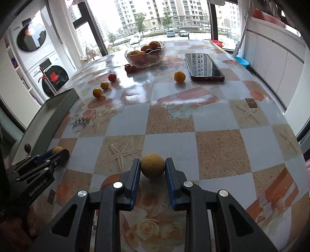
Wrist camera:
Estimate the camera's range to the dark phone located at column 203, row 65. In centimetres, please. Round it. Use a full sentence.
=> The dark phone located at column 203, row 65 has a depth from the camera of 24 centimeters.
Straight-line distance, the dark phone located at column 203, row 65 to the point at column 110, row 154 (centimetres)? Round it. Use a full sentence.
=> The direct distance between the dark phone located at column 203, row 65 and the point at column 110, row 154 works out to 28 centimeters.
Taking depth into account, what's the distance between the point at column 165, row 79 and the table located at column 170, row 124 (centimetres)? Round it. Use a full sentence.
=> The estimated distance from the table located at column 170, row 124 to the point at column 165, row 79 is 13 centimeters.
In three-dimensional space, how far apart are the point at column 205, row 55 and the point at column 254, row 138 (centimetres)? Round it. Use a full sentence.
=> The Euclidean distance from the point at column 205, row 55 to the point at column 254, row 138 measures 29 centimeters.
What is the distance between the camera and the table located at column 170, row 124 (centimetres)? Round it. Use a full sentence.
=> By my estimate, the table located at column 170, row 124 is 16 centimeters from the camera.
Estimate depth: the point at column 57, row 79. In centimetres, please. Round it. Use a full sentence.
=> Relative to the camera, the point at column 57, row 79 sits at a depth of 112 centimeters.
The point at column 205, row 55 closer than 20 centimeters to the lens? Return a boolean.
=> False
Next, the distance between the point at column 67, row 119 and the point at column 184, row 147. In centimetres, please. Round it. Use a full sentence.
=> distance from the point at column 67, row 119 to the point at column 184, row 147 is roughly 28 centimeters
